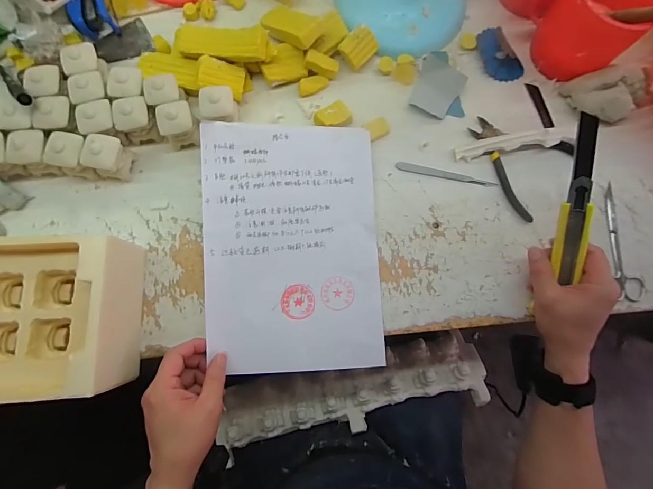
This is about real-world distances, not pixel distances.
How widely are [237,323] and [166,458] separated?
5.67 inches

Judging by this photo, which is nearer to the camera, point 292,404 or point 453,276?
point 453,276

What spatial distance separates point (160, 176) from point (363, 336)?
0.33 m

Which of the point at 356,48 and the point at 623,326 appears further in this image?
the point at 623,326

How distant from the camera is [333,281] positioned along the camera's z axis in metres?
0.43

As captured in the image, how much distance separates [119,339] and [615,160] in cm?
65.1

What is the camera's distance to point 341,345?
41.8cm

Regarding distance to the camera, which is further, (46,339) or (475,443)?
(475,443)

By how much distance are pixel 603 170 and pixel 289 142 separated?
1.383 ft

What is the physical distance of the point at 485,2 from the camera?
51.9 cm

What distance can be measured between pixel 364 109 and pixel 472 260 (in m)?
0.25

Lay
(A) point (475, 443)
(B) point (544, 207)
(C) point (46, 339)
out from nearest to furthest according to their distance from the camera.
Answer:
1. (C) point (46, 339)
2. (B) point (544, 207)
3. (A) point (475, 443)

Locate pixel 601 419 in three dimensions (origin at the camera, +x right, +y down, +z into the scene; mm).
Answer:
(907, 579, 1118)

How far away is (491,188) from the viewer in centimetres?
45.2

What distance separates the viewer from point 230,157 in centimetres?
42.4

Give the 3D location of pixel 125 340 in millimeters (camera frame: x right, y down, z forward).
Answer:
(-217, 104, 381)

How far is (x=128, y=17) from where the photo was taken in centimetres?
49.7

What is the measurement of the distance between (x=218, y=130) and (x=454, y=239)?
322 millimetres

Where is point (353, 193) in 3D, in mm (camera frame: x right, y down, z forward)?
(35, -66, 445)

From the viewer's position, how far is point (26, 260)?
1.214 ft

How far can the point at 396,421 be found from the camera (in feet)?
1.82

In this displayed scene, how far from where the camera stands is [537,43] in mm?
472

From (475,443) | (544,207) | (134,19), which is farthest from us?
(475,443)
